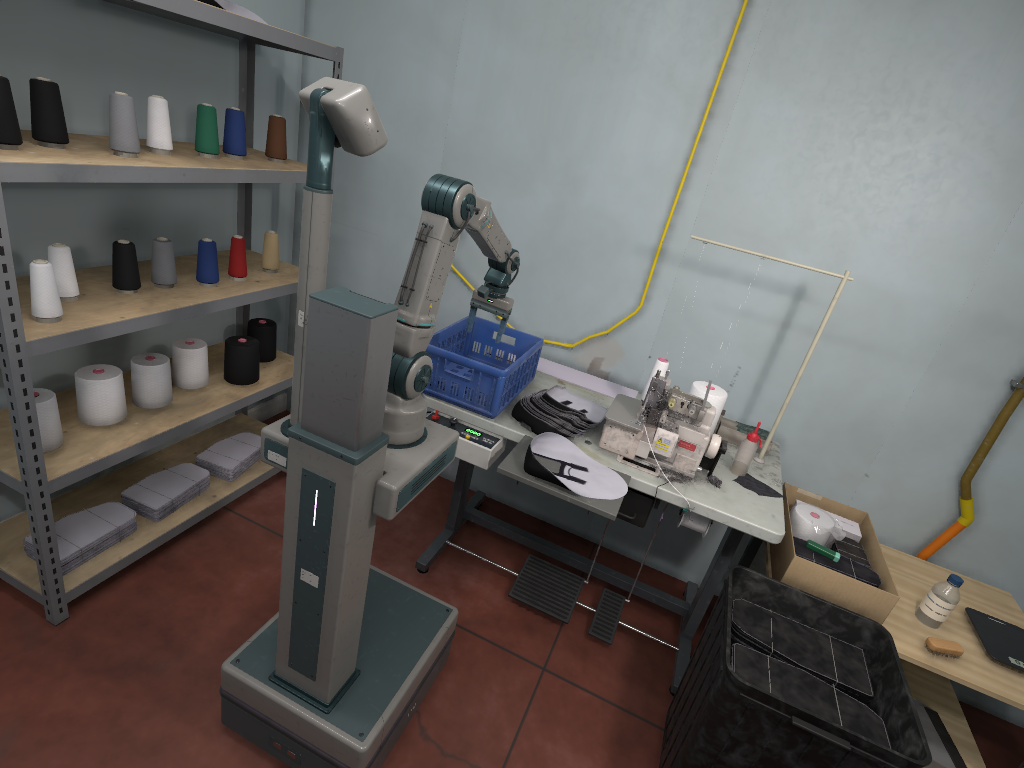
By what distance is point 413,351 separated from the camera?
3.934ft

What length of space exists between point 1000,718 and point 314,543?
2.602 meters

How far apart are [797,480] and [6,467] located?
8.168 ft

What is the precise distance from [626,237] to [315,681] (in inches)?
66.27

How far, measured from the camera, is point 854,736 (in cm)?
116.7

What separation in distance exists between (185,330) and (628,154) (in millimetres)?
1821

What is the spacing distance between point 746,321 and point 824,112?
0.679 meters

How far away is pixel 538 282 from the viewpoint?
2.210m

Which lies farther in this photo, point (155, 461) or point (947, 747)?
point (155, 461)

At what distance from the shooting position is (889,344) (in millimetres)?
1834

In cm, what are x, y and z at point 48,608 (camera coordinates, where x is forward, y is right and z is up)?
(160.2, -133.8, -64.8)

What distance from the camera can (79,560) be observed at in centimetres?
170.4

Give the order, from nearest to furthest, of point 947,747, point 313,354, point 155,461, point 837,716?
point 313,354
point 837,716
point 947,747
point 155,461

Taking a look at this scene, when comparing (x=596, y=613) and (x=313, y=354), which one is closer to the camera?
(x=313, y=354)

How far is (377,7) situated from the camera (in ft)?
6.887

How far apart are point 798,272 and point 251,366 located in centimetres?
196.7

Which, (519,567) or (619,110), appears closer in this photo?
(619,110)

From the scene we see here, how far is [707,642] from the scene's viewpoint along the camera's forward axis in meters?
1.550

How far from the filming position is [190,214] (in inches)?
80.67

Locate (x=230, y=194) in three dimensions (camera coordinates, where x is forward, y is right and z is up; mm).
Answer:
(2180, -1105, 744)

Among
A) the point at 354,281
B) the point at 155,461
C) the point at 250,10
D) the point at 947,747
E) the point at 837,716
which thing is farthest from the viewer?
the point at 354,281

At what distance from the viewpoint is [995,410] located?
1784mm

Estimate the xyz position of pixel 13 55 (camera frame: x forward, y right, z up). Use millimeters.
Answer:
(1427, -1282, 845)
